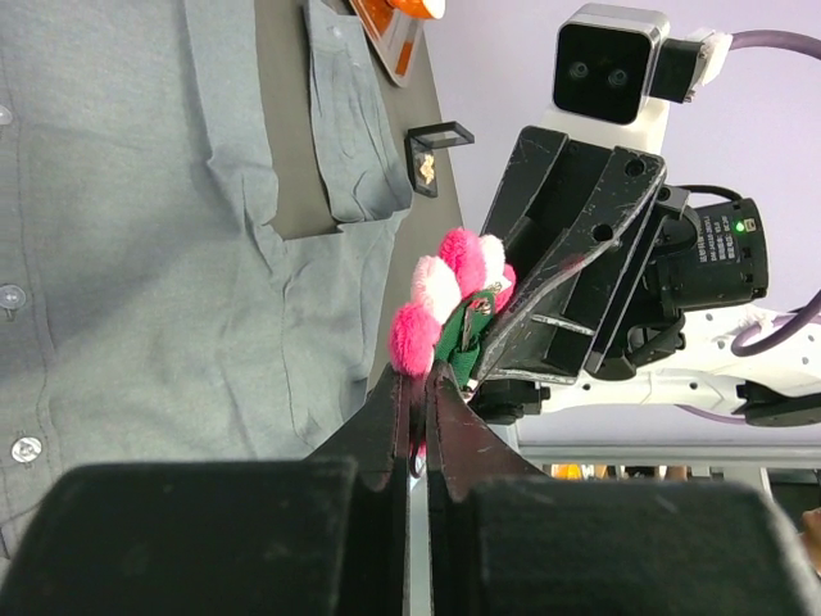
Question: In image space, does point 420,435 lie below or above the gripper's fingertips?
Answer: below

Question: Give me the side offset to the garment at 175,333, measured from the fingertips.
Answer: 15.1 centimetres left

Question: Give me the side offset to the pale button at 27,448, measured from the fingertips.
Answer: 18.9 centimetres left

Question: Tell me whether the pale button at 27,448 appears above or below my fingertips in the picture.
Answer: below

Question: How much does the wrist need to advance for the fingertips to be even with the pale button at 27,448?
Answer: 1.9 centimetres

